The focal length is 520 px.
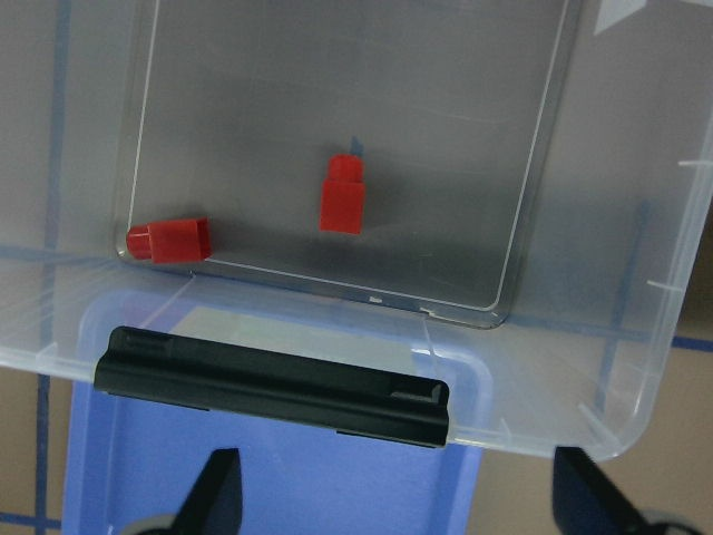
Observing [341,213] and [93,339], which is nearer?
[93,339]

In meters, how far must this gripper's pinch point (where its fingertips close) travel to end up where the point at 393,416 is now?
0.104

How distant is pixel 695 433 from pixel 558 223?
0.228 m

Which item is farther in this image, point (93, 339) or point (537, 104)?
point (537, 104)

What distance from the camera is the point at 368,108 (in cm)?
40.5

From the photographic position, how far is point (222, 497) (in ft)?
0.414

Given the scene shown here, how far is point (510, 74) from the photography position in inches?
15.85

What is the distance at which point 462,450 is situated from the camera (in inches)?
17.12

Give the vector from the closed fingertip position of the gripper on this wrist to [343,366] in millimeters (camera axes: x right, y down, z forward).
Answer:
(-21, -7, 108)

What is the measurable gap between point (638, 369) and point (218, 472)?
23.0cm

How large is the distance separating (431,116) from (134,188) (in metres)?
0.243

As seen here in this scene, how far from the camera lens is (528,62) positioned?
402 millimetres

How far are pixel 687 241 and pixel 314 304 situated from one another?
258mm

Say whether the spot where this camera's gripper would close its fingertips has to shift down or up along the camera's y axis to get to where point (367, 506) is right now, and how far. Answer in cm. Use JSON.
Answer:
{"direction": "down", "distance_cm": 15.4}

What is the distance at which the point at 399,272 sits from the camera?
0.425 meters

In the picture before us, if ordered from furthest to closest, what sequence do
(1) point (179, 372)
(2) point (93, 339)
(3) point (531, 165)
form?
(3) point (531, 165), (2) point (93, 339), (1) point (179, 372)

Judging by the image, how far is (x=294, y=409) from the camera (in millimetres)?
261

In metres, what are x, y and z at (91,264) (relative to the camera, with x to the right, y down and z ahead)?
(-0.217, -0.002, 0.415)

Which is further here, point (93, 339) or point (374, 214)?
point (374, 214)

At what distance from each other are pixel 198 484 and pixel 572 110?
392 mm

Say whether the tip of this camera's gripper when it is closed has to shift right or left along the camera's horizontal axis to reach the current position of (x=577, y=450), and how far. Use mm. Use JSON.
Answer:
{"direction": "right", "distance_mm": 48}

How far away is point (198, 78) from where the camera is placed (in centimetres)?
39.9

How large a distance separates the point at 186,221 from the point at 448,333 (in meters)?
0.220

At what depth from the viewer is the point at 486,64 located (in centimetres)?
40.1

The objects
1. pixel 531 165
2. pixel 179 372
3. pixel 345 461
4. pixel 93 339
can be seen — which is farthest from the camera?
pixel 345 461

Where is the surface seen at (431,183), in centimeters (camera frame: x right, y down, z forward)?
(5.7, -6.7, 41.4)

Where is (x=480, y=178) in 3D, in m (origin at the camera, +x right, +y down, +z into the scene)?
(0.096, -0.071, 0.415)
